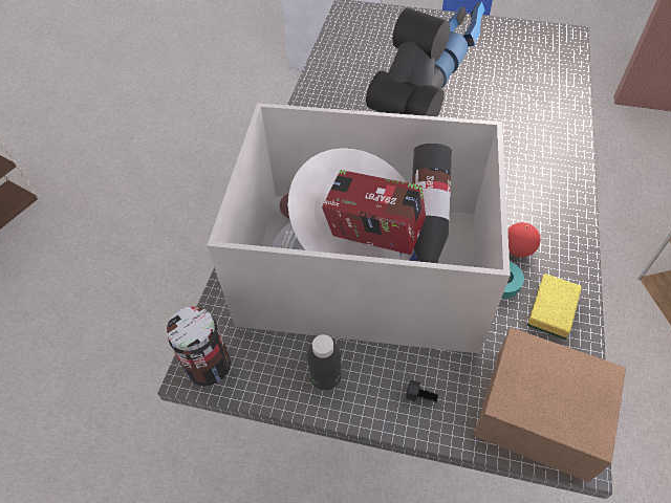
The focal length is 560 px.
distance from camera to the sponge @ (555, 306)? 913 millimeters
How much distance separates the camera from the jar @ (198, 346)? 779 millimeters
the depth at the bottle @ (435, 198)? 848 millimeters
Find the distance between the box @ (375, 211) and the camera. 774 millimeters
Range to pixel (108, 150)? 2543 millimeters
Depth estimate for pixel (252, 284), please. 824 millimeters
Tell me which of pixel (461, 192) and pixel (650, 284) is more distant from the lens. pixel (650, 284)
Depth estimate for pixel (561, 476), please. 779 millimeters
